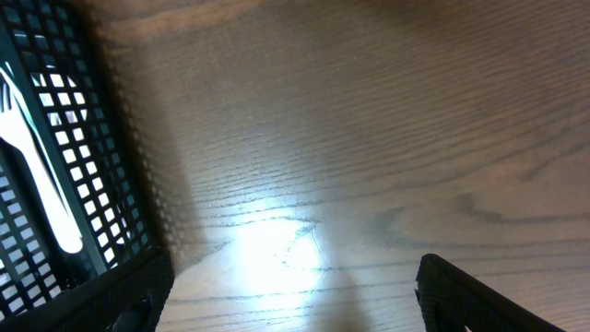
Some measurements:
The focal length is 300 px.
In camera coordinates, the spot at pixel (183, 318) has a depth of 30.6 cm.
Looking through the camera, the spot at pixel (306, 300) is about 29.0 cm away.
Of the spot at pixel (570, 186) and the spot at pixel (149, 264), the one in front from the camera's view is the spot at pixel (149, 264).
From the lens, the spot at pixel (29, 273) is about 25.6 cm away.
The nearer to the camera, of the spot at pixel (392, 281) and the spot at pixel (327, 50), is the spot at pixel (327, 50).
